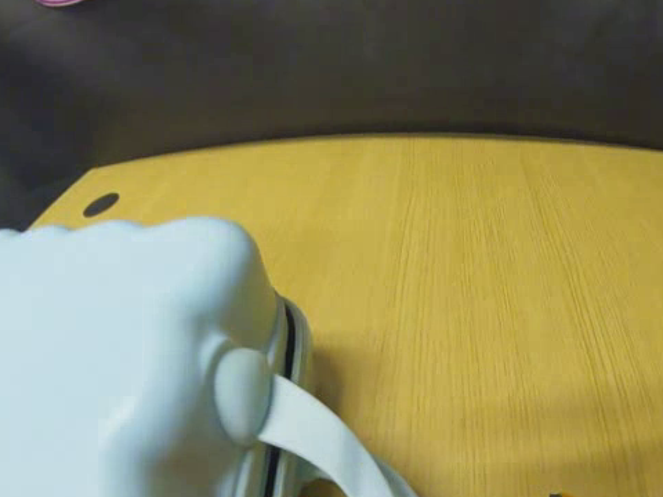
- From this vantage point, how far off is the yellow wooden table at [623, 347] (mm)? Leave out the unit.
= 251
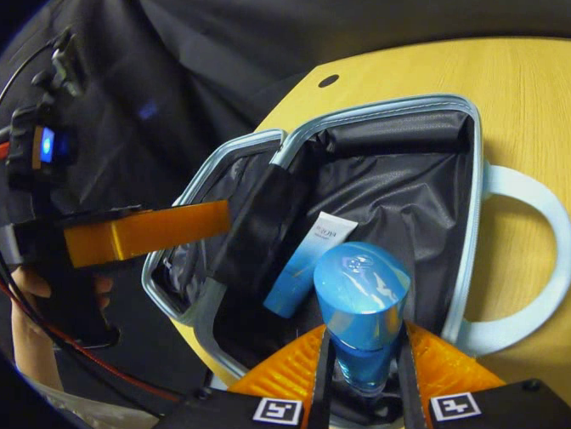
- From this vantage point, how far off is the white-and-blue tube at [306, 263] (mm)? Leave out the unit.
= 313
